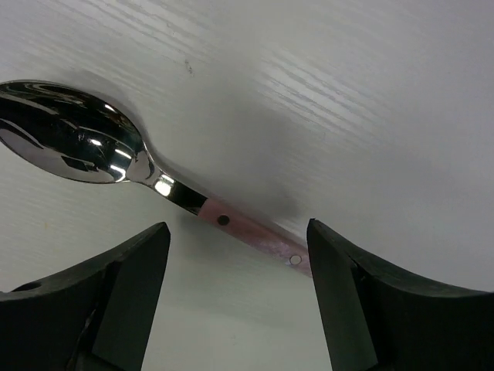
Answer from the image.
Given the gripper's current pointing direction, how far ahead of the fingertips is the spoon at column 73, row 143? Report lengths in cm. 1.8 cm
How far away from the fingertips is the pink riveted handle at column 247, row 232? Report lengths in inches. 0.6 in
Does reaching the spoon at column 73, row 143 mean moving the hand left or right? left
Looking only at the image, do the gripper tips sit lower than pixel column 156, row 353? no
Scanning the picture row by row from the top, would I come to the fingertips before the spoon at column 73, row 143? no
